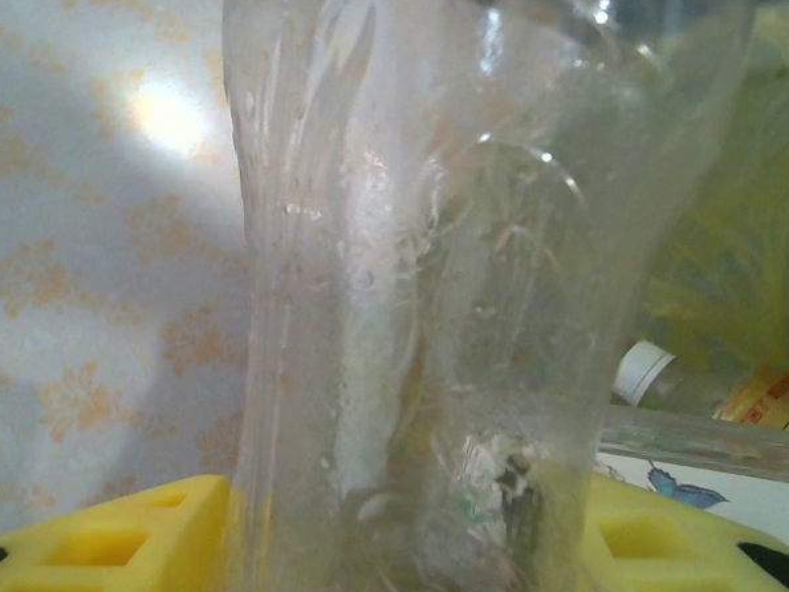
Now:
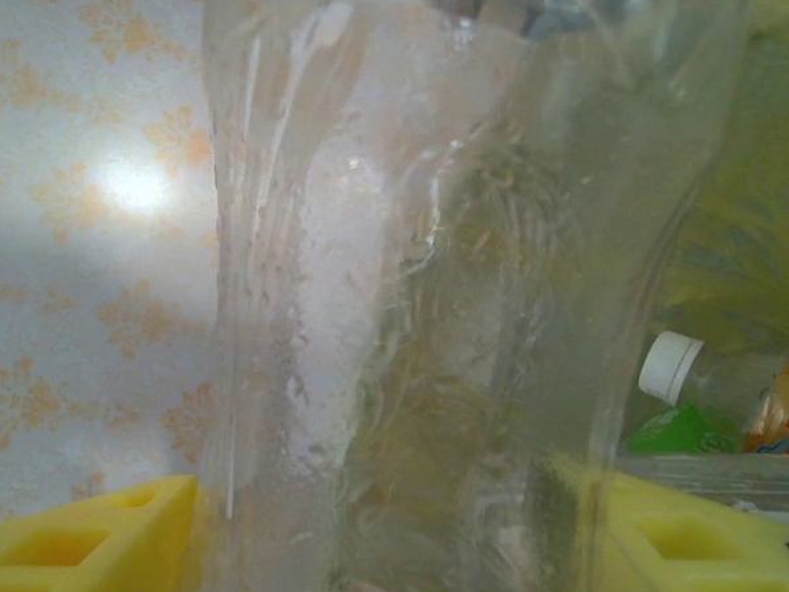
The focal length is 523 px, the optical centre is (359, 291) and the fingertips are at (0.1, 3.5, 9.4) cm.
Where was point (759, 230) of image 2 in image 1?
[748, 260]
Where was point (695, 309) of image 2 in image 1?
[675, 325]
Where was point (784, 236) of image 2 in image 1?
[768, 271]
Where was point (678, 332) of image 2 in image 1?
[654, 343]
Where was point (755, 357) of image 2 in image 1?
[716, 377]
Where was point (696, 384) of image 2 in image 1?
[659, 392]
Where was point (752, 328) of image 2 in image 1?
[720, 353]
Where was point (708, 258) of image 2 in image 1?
[698, 278]
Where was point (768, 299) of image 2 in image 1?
[741, 329]
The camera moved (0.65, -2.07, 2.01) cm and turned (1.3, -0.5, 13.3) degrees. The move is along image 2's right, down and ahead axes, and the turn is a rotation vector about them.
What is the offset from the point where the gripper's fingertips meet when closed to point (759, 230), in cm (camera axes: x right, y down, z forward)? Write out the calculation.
Same point in image 1: (748, 260)
Lens distortion: small
With the camera's turn undone = (748, 260) rotated by (-1.3, 0.5, -13.3) degrees = (738, 182)
Parallax in y = 182 - 230 = -48 px
Pixels from centre = 182 - 291 = -109 px
Depth = (focal length × move down - pixels from centre × move ahead) / parallax = (523 × (-2.07) - (-109) × 2.01) / (-48) = (-1082.61 - (-219.09)) / (-48) = -863.52 / (-48) = 18.0 cm
Right of the camera ≈ 14.0 cm
Down from the camera ≈ -2.1 cm
From the fingertips = (right, down, depth) - fingertips = (14.0, -2.1, 18.0) - (0.1, 3.5, 9.4) = (13.9, -5.6, 8.6) cm
Between the fingers? no
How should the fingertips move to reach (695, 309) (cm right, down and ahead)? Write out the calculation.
Same point in image 1: (675, 325)
Lens distortion: small
With the camera's turn undone = (675, 325) rotated by (-1.3, 0.5, -13.3) degrees = (682, 262)
Parallax in y = 262 - 309 = -47 px
Pixels from centre = 262 - 291 = -29 px
Depth = (focal length × move down - pixels from centre × move ahead) / parallax = (523 × (-2.07) - (-29) × 2.01) / (-47) = (-1082.61 - (-58.29)) / (-47) = -1024.32 / (-47) = 21.8 cm
Right of the camera ≈ 14.2 cm
Down from the camera ≈ 0.8 cm
From the fingertips = (right, down, depth) - fingertips = (14.2, 0.8, 21.8) - (0.1, 3.5, 9.4) = (14.1, -2.7, 12.4) cm
Between the fingers? no
